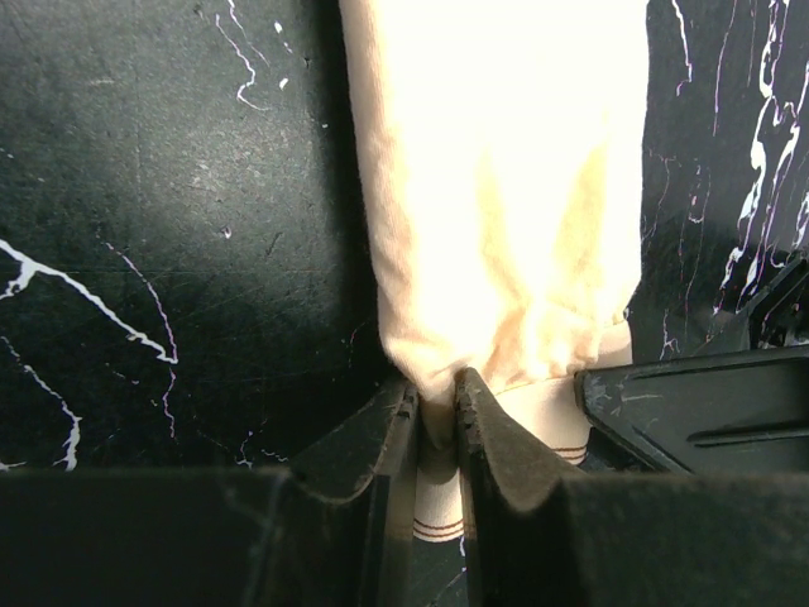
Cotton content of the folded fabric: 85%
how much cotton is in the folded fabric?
85% cotton
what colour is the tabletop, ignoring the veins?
The tabletop is black.
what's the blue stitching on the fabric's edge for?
stitching is reddish-brown, not blue
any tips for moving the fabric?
Lift it slowly and keep it level so the folds don't come undone.
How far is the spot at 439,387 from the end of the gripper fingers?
The gap is 1.5 cm.
